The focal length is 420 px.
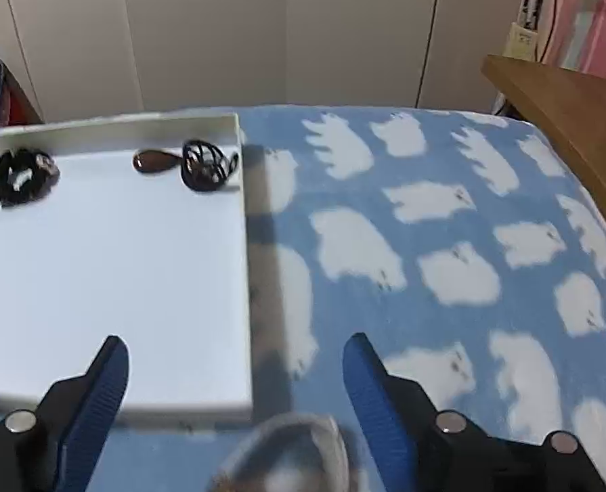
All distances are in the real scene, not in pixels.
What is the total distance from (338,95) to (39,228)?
1.005 meters

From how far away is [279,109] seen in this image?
39.2cm

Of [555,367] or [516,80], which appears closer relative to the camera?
[555,367]

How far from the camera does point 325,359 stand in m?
0.236

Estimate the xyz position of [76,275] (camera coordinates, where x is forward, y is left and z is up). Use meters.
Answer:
(0.251, 0.151, -0.021)

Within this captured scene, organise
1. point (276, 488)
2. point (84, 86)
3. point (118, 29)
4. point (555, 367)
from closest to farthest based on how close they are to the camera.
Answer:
point (276, 488)
point (555, 367)
point (118, 29)
point (84, 86)

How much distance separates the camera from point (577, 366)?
0.239 meters

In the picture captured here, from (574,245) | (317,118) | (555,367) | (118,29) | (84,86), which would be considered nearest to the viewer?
(555,367)

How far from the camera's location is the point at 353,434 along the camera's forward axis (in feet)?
0.683

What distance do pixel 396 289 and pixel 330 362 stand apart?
0.068 metres

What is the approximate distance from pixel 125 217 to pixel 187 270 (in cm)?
7.0

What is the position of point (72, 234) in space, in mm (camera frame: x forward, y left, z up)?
(272, 168, 8)

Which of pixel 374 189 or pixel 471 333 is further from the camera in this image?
pixel 374 189

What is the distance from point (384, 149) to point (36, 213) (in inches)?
11.81

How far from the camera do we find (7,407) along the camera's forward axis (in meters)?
0.178

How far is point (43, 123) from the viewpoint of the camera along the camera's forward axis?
1.007 metres

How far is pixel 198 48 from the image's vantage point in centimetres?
96.0

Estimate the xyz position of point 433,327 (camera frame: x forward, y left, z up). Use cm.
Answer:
(25.2, -8.3, -5.1)

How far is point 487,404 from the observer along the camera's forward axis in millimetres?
222

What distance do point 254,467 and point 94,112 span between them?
1.118 m

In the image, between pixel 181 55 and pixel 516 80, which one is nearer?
pixel 516 80

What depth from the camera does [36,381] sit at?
20.0 cm

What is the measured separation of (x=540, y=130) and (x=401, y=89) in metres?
0.739
